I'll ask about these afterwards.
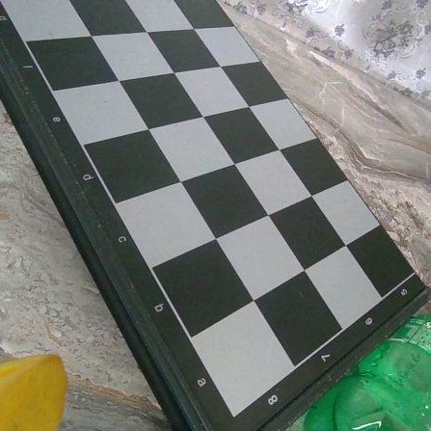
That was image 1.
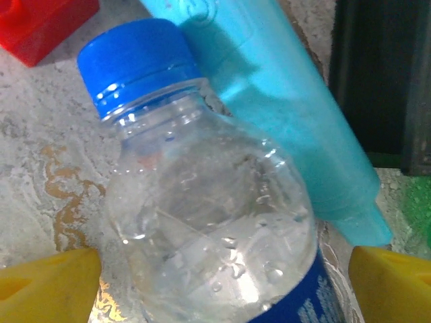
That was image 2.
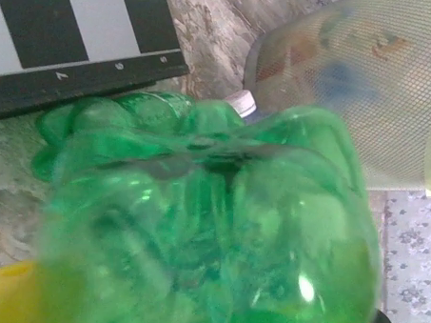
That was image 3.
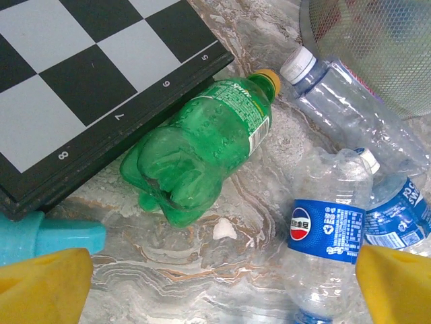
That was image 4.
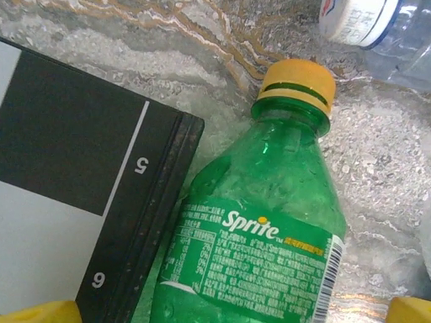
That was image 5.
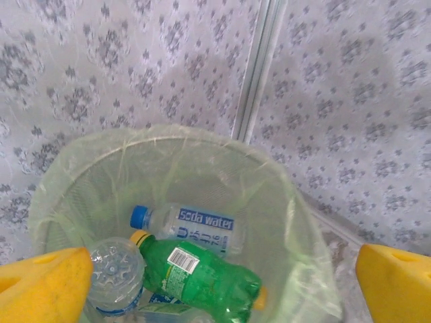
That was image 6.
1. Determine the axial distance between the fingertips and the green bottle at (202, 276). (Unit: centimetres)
12.5 centimetres.
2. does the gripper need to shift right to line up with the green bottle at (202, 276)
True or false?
False.
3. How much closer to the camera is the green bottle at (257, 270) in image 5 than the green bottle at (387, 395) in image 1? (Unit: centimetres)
9.3 centimetres.
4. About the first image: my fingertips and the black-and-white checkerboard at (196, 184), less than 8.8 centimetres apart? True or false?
False.
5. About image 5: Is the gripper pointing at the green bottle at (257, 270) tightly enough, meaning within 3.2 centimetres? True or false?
True.
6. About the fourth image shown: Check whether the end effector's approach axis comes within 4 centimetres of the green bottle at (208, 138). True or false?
True.
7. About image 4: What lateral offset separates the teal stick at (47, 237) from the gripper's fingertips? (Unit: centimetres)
Left: 9.8 centimetres.
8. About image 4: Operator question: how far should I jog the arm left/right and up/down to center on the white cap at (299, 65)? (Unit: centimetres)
Right: 7.0 centimetres; up: 4.8 centimetres.
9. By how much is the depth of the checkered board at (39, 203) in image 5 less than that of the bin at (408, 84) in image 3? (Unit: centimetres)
20.7 centimetres.
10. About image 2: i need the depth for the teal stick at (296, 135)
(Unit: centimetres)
8.8 centimetres.
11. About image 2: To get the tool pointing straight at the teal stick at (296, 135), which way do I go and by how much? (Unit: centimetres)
Right: 2.4 centimetres; up: 4.2 centimetres.
